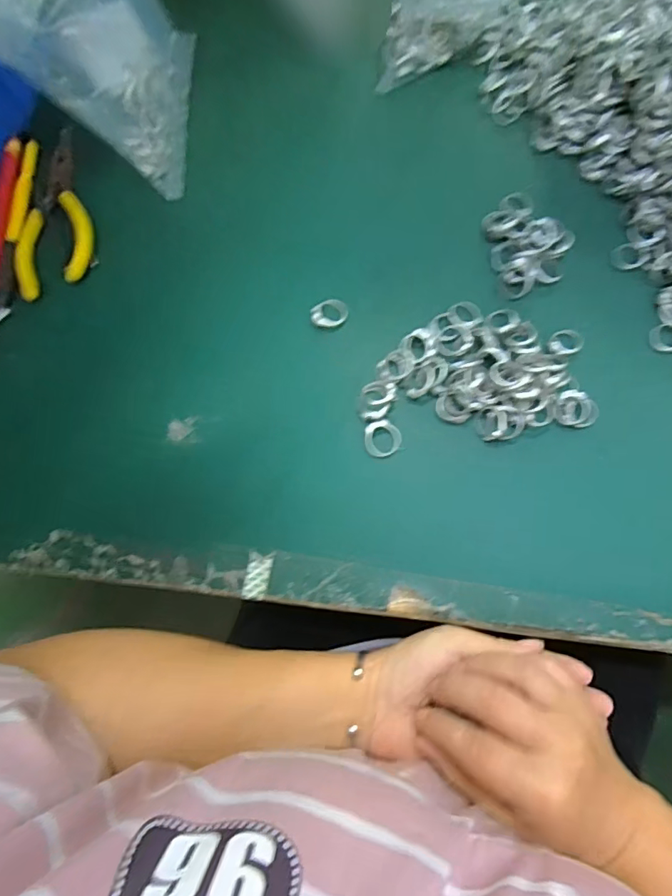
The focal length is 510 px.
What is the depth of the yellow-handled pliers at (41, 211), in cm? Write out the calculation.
Edge pixels: (67, 128), (67, 283)
Actual span across the view ≈ 10.9 cm
Span in the image = 283 − 128 = 155 px
Depth = focal length × actual span / span in the image = 510 × 10.9 / 155 = 35.9 cm
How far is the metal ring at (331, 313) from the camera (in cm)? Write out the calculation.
Edge pixels: (309, 315), (348, 315)
Actual span across the view ≈ 2.7 cm
Span in the image = 348 − 309 = 39 px
Depth = focal length × actual span / span in the image = 510 × 2.7 / 39 = 35.3 cm
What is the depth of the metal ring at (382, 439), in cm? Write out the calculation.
Edge pixels: (383, 418), (382, 459)
Actual span across the view ≈ 2.6 cm
Span in the image = √((383 − 382)² + (459 − 418)²) = 41 px
Depth = focal length × actual span / span in the image = 510 × 2.6 / 41 = 32.3 cm
